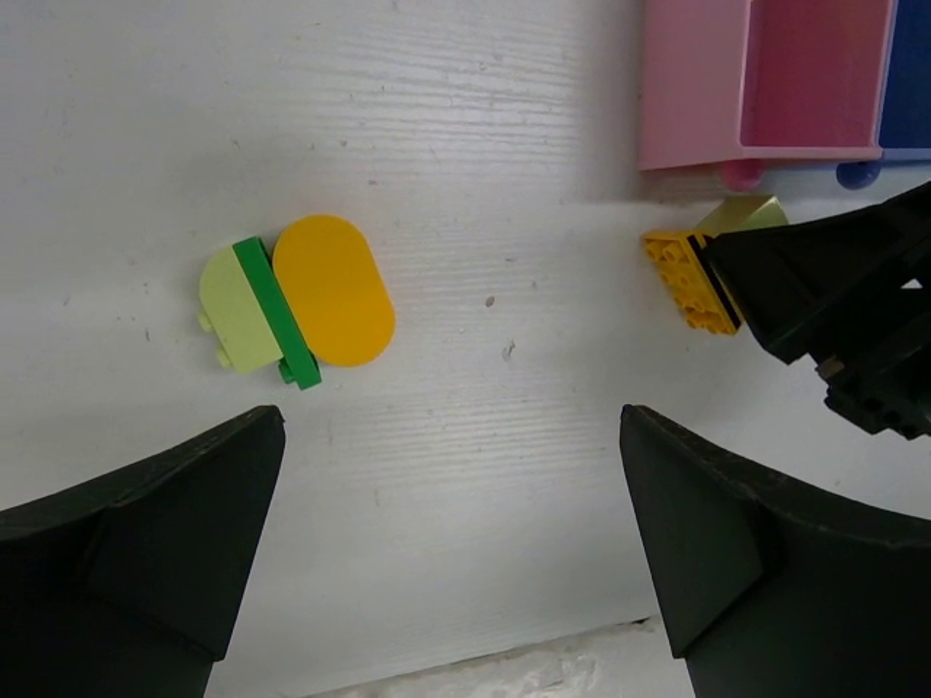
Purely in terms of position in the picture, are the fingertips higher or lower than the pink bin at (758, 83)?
Lower.
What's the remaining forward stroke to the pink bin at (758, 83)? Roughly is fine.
216 millimeters.
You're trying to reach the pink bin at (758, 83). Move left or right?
Right.
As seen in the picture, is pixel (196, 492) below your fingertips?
Yes.
